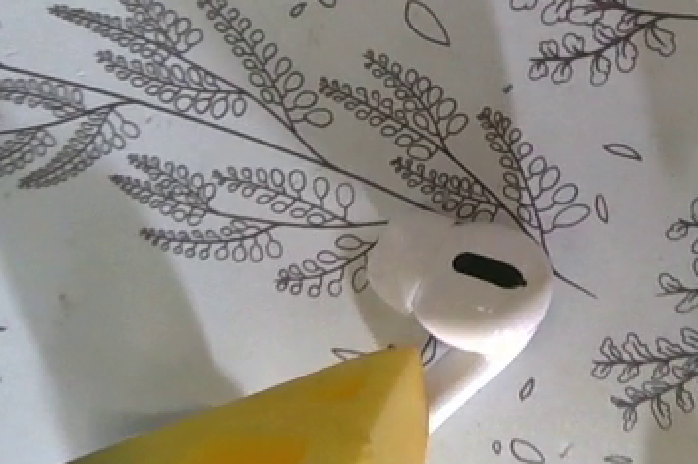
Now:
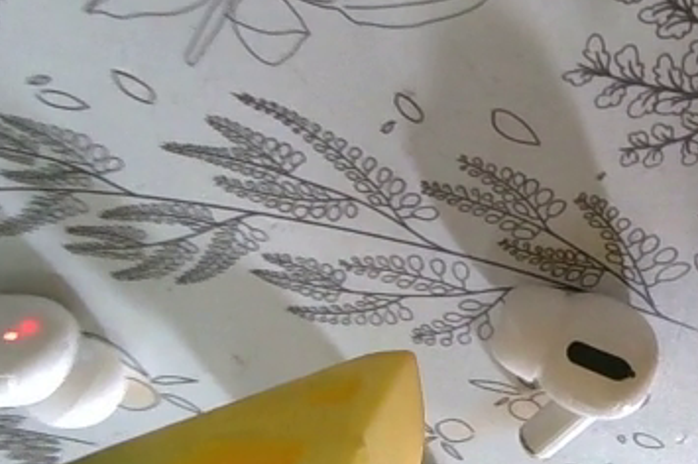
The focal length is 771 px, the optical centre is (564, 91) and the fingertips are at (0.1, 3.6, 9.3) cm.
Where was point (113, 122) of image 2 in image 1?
out of view
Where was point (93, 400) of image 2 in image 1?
out of view
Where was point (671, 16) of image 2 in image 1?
out of view
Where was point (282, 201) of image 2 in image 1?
[165, 88]
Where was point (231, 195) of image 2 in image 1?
[110, 76]
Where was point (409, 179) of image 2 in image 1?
[308, 74]
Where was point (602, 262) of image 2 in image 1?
[498, 196]
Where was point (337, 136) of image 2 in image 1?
[242, 15]
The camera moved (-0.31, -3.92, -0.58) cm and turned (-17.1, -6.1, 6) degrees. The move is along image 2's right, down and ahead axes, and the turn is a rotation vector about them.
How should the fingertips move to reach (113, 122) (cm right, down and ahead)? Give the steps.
Same point in image 1: out of view, so can't triangulate
Estimated depth ≈ 9.8 cm
Right of the camera = (x - centre x) · depth / focal length = (113 - 564) · 9.8 / 771 = -5.7 cm
Down from the camera = (y - centre y) · depth / focal length = (122 - 91) · 9.8 / 771 = 0.4 cm
Offset = (right, down, depth) - fingertips = (-5.7, 0.4, 9.8) - (0.1, 3.6, 9.3) = (-5.8, -3.2, 0.5) cm
Would the fingertips close on that exact spot? no
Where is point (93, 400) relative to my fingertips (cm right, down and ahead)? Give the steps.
Same point in image 1: out of view, so can't triangulate
Estimated depth ≈ 11.2 cm
Right of the camera = (x - centre x) · depth / focal length = (93 - 564) · 11.2 / 771 = -6.8 cm
Down from the camera = (y - centre y) · depth / focal length = (400 - 91) · 11.2 / 771 = 4.5 cm
Offset = (right, down, depth) - fingertips = (-6.8, 4.5, 11.2) - (0.1, 3.6, 9.3) = (-6.9, 0.9, 1.9) cm
Would the fingertips close on that exact spot? no
